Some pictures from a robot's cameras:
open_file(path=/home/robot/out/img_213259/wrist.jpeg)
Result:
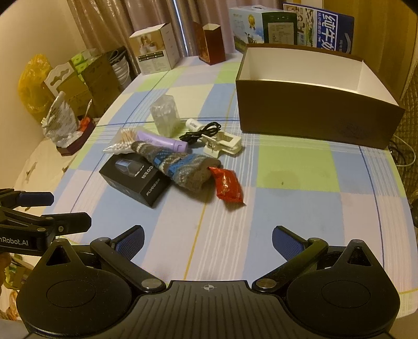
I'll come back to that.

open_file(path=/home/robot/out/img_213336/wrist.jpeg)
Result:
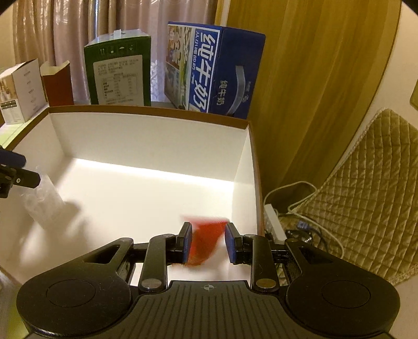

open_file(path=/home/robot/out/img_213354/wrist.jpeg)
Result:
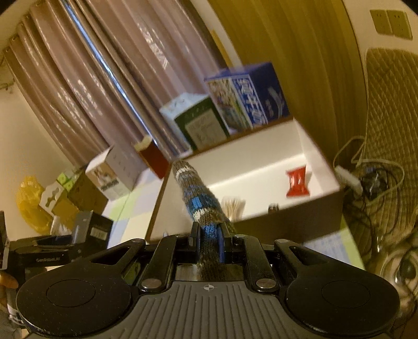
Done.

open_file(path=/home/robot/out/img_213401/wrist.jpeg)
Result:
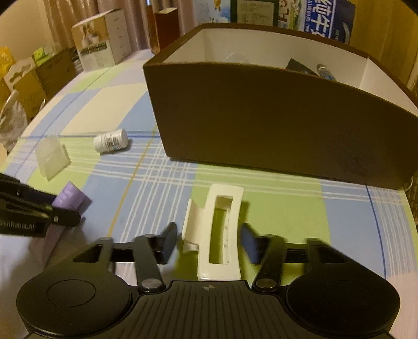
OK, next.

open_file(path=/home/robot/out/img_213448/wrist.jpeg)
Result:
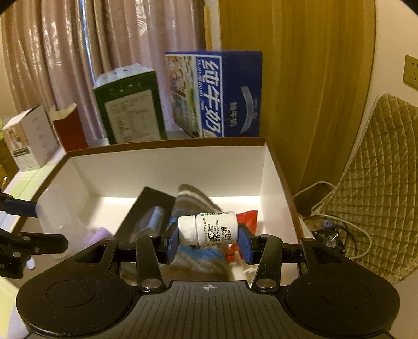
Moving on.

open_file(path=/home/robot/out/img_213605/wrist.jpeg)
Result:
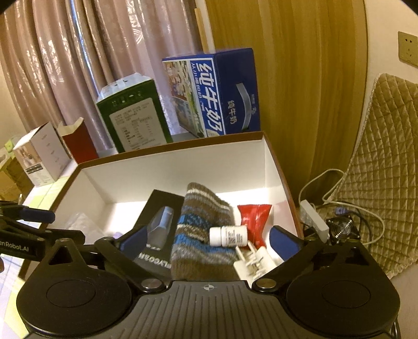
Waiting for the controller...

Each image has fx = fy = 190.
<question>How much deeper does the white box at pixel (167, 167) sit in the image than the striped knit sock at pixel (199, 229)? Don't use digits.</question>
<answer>three inches</answer>
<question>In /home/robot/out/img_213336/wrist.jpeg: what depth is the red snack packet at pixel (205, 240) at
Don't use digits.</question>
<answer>nine inches</answer>
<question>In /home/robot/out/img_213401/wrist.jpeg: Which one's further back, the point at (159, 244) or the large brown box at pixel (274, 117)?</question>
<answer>the large brown box at pixel (274, 117)</answer>
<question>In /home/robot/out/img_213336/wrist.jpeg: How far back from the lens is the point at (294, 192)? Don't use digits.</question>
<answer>twenty-nine inches</answer>
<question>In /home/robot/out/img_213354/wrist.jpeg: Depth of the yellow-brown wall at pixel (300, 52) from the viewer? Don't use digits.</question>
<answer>twenty inches</answer>
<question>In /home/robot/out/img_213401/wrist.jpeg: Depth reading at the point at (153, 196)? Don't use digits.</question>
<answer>eight inches</answer>
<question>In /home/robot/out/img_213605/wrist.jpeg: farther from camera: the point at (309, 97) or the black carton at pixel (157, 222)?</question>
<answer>the point at (309, 97)</answer>
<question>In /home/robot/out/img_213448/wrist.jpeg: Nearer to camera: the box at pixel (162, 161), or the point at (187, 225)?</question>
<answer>the point at (187, 225)</answer>
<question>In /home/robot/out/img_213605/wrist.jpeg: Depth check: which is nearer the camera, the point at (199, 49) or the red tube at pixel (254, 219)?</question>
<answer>the red tube at pixel (254, 219)</answer>
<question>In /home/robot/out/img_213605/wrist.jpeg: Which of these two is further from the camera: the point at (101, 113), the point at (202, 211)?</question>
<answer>the point at (101, 113)</answer>
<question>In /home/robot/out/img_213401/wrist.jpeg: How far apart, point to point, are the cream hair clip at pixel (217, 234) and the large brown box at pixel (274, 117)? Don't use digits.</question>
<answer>four inches</answer>
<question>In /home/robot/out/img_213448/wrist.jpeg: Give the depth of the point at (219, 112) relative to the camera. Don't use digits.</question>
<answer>thirteen inches</answer>
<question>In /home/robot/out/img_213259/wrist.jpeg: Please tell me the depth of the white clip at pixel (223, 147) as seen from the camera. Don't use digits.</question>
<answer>fourteen inches</answer>
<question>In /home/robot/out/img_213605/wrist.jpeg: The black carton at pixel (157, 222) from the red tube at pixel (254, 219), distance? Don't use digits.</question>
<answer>five inches</answer>
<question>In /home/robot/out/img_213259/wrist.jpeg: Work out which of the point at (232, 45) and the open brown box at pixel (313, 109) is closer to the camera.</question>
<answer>the open brown box at pixel (313, 109)</answer>
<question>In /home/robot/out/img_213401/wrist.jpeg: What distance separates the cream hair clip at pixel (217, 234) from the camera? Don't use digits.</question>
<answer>six inches</answer>
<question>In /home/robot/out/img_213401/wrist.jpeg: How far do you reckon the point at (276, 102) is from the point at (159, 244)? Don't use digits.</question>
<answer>five inches</answer>
